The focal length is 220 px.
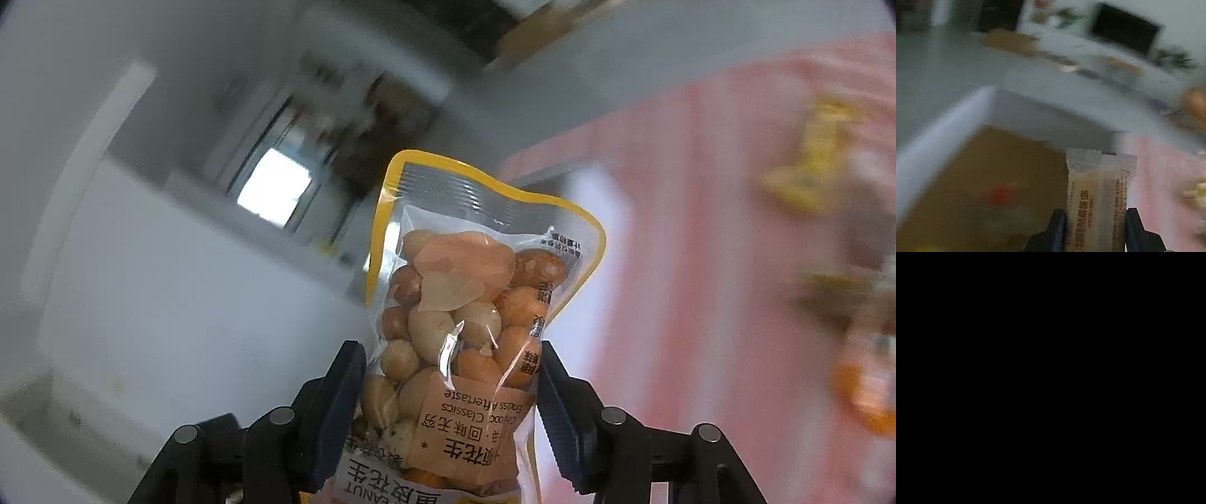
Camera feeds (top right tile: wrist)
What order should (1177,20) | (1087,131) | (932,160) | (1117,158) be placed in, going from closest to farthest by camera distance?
(1117,158)
(932,160)
(1087,131)
(1177,20)

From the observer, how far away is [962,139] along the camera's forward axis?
396mm

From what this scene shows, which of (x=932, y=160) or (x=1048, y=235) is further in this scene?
(x=932, y=160)

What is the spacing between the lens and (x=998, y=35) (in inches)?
99.74

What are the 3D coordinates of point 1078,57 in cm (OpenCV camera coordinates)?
(31.6, -85.9, 265.6)

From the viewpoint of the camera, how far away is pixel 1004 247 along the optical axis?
0.255 m

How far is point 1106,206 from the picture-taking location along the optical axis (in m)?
0.101

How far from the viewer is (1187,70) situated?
2418 mm

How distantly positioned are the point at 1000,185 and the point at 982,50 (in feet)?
8.577

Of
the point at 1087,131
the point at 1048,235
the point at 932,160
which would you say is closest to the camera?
the point at 1048,235

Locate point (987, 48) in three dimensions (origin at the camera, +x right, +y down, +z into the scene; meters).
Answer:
(-0.847, -1.011, 2.681)

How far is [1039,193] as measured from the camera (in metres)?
0.348

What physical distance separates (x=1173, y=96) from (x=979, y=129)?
8.641 feet

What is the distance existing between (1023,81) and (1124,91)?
121.5 cm

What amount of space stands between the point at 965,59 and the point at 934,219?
229.8 centimetres

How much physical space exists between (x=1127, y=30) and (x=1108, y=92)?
91.4 centimetres

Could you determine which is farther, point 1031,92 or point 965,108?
point 1031,92

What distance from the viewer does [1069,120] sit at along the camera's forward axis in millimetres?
427

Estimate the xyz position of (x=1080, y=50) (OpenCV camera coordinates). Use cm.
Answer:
(33.1, -93.9, 261.9)

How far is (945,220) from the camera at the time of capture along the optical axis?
266 millimetres

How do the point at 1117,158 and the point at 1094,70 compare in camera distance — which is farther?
the point at 1094,70

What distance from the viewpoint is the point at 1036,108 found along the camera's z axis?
43.5 cm

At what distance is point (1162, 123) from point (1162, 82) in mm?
652
